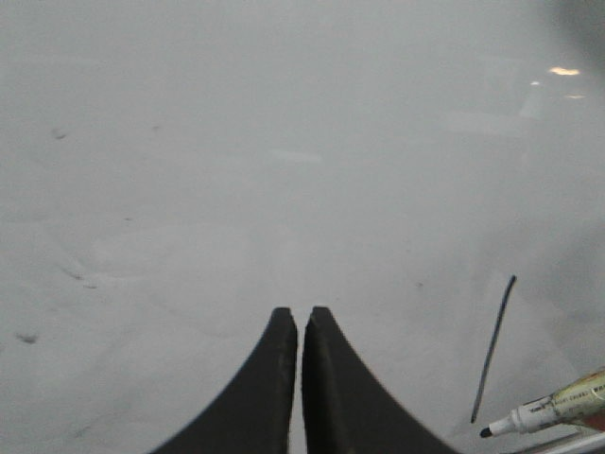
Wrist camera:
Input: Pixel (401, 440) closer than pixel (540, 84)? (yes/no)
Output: yes
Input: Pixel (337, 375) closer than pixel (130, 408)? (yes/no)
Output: yes
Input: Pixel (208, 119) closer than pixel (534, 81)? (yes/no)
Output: yes
